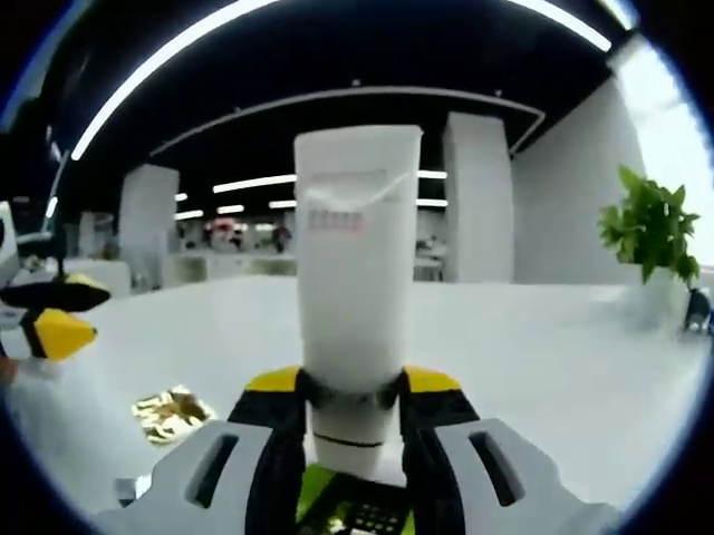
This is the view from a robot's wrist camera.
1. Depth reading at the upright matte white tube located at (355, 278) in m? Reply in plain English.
The upright matte white tube located at (355, 278) has a depth from the camera of 0.08 m.
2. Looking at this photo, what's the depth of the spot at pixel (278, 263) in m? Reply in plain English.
The range from the camera to the spot at pixel (278, 263) is 2.71 m.
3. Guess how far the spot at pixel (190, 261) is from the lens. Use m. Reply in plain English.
The camera is separated from the spot at pixel (190, 261) by 2.76 m.
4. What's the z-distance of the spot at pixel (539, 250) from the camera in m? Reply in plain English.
Seen from the camera, the spot at pixel (539, 250) lies at a depth of 2.55 m.
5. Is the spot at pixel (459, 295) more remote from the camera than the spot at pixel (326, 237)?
yes
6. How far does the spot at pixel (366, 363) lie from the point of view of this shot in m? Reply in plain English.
The spot at pixel (366, 363) is at a depth of 0.09 m.
